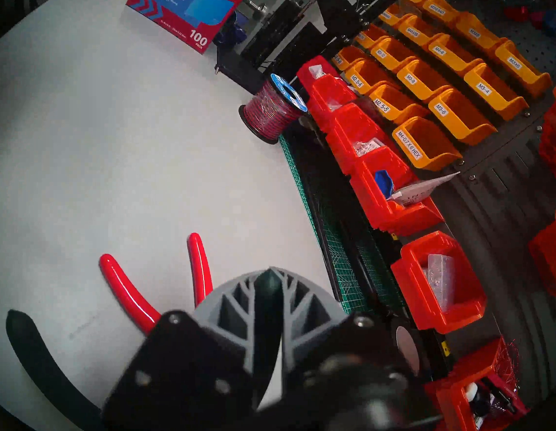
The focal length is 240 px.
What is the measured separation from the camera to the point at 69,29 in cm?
21.9

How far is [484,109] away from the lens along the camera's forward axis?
1.171 feet

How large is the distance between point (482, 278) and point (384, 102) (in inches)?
13.92

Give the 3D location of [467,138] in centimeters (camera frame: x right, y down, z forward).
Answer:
(30.0, -11.9, 33.7)

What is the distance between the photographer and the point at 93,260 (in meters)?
0.144

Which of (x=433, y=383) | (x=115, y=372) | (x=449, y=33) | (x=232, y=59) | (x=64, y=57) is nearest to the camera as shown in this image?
(x=115, y=372)

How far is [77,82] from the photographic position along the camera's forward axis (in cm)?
19.9

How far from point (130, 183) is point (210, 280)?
4.29 inches

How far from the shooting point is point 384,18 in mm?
455

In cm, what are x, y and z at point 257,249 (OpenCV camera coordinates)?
(-2.3, 3.8, 26.5)

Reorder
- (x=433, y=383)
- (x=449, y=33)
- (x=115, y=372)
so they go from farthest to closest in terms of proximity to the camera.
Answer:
(x=449, y=33) > (x=433, y=383) > (x=115, y=372)

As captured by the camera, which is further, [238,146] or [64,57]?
[238,146]

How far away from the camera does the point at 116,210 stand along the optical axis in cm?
17.3

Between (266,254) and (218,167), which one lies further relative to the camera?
(218,167)

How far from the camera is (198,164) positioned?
26.9 cm

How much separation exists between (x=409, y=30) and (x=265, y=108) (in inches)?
13.77

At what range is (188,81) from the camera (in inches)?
13.84

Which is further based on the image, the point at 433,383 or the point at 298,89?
the point at 298,89

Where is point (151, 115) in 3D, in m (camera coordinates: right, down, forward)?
(-0.147, -0.116, 0.254)

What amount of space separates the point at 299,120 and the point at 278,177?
238 millimetres

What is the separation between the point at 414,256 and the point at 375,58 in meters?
0.458

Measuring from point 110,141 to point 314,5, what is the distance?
0.649 m

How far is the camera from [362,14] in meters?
0.434
